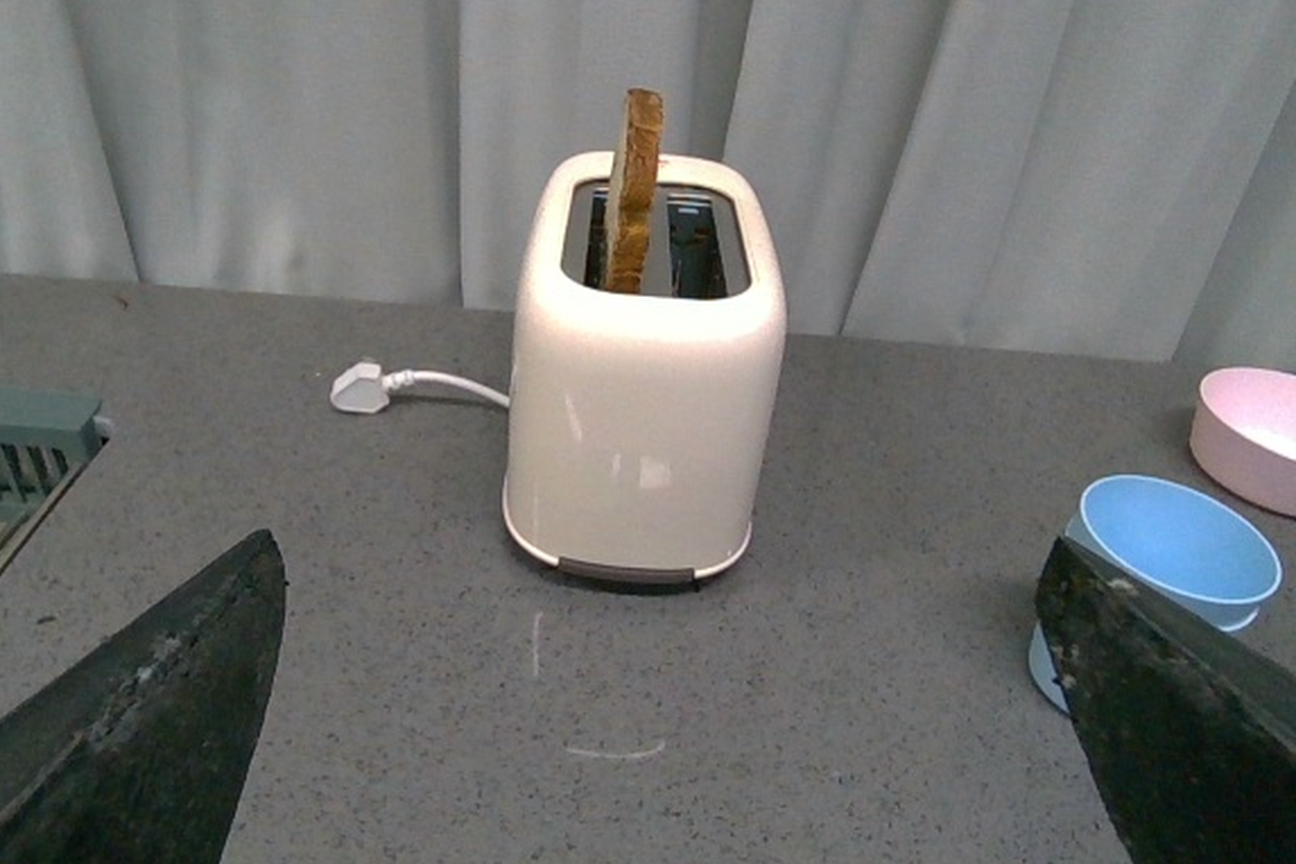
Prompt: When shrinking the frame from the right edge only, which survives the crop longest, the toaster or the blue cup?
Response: The toaster.

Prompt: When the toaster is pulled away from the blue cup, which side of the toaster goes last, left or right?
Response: Right.

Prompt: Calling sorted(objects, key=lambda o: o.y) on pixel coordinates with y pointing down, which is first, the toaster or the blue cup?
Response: The toaster.

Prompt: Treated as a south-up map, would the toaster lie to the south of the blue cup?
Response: Yes.

